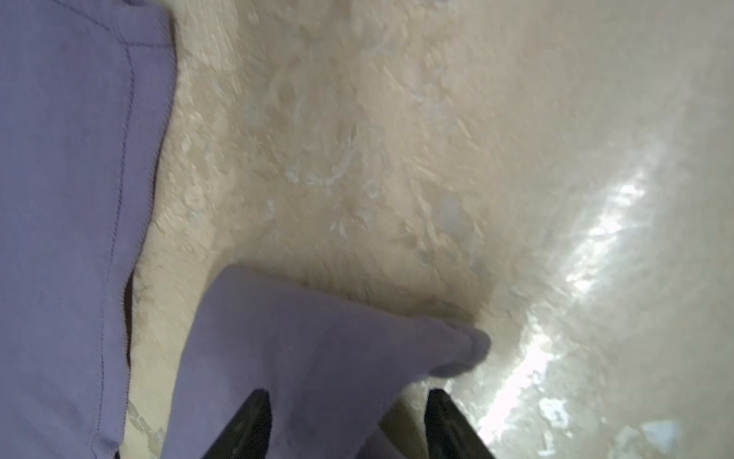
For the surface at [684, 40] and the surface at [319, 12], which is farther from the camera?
The surface at [319, 12].
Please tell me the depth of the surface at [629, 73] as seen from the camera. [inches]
3.5 in.
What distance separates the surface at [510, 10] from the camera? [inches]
3.7 in.
